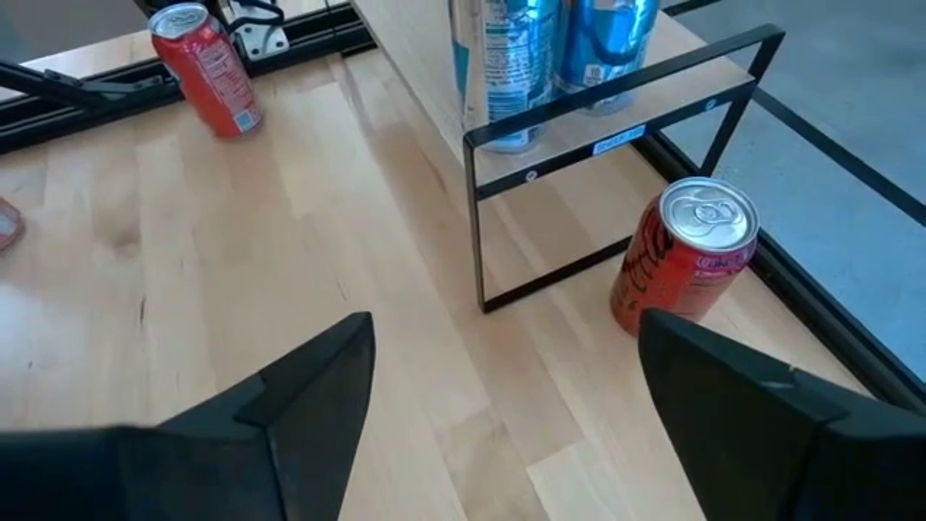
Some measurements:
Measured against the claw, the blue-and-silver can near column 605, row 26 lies right.
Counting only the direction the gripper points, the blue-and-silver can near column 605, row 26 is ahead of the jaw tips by 7 in.
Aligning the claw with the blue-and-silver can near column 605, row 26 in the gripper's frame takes 3 in right and 3 in up.
